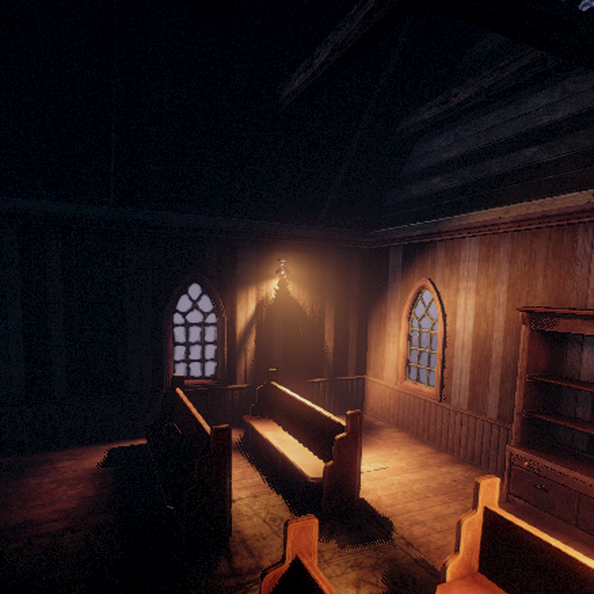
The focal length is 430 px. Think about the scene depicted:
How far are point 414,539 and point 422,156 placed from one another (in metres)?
6.68

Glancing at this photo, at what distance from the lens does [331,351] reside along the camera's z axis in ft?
31.4

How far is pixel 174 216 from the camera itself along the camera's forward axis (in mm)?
8057

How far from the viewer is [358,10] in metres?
5.12

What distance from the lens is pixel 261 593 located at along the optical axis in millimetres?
2615

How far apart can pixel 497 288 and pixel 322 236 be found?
380cm

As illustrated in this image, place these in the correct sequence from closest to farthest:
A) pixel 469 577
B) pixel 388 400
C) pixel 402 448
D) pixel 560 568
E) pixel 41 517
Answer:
pixel 560 568 < pixel 469 577 < pixel 41 517 < pixel 402 448 < pixel 388 400

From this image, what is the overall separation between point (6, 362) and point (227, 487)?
476 centimetres

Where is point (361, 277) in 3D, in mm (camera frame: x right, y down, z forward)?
(1460, -405, 9818)

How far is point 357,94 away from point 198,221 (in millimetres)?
3503

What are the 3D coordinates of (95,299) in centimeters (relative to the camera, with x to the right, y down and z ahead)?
(-347, 7, 762)

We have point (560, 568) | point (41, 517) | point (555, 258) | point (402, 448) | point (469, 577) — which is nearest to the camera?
point (560, 568)

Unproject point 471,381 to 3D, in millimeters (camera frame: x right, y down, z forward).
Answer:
(2916, 1429, 7072)

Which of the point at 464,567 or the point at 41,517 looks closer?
the point at 464,567

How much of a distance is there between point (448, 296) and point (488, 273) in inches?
36.9

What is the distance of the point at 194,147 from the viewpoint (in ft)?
24.7

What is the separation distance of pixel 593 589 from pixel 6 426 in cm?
806

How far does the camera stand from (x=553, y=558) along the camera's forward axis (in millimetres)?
2817

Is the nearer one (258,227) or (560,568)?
(560,568)

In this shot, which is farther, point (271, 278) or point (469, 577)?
point (271, 278)

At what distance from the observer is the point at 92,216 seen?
7.52 metres

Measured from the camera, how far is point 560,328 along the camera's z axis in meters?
5.24

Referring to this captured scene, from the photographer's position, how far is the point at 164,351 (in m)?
8.02
